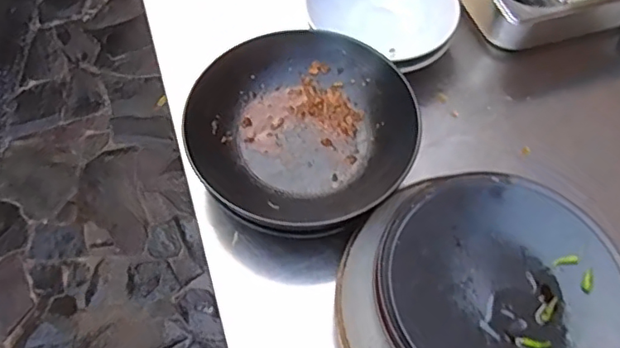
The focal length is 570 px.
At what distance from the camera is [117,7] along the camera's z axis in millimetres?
1827

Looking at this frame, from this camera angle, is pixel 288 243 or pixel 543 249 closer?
pixel 543 249

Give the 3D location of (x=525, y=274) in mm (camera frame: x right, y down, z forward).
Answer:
(196, 91, 538)

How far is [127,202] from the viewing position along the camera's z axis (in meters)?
1.527

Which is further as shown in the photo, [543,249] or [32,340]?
[32,340]

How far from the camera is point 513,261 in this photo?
21.43 inches

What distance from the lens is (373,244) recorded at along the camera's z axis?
0.566 meters

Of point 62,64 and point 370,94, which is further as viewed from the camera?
point 62,64

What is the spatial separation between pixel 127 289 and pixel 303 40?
3.269 feet

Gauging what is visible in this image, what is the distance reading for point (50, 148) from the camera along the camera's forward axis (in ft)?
5.242

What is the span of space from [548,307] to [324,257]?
0.210m

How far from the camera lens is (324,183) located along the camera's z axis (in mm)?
593

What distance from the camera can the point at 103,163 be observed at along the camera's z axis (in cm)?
158.9

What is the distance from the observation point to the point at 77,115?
164.0 cm

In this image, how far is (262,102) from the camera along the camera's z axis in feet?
2.093

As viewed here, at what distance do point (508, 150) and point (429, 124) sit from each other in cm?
9.4

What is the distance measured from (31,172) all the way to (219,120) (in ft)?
3.845

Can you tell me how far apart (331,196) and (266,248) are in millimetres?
98

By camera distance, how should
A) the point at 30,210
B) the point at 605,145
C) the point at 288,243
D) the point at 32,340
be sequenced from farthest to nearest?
1. the point at 30,210
2. the point at 32,340
3. the point at 605,145
4. the point at 288,243

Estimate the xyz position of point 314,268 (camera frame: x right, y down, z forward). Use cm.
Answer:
(0.5, 9.7, 59.8)

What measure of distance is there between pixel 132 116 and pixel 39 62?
0.379m

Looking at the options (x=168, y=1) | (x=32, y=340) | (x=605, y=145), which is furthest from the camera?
(x=32, y=340)

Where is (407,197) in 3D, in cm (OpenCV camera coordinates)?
(9.6, 2.3, 57.2)
